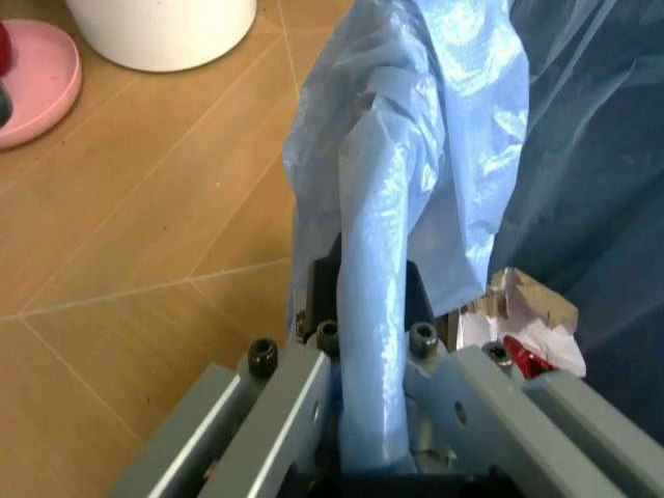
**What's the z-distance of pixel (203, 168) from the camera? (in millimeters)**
524 mm.

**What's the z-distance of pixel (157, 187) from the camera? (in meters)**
0.501 m.

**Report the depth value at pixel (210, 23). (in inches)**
22.4 in.

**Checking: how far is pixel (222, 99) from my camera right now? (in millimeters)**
585 mm.

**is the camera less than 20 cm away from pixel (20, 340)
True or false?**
False.

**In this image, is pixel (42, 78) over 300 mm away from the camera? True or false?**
True.

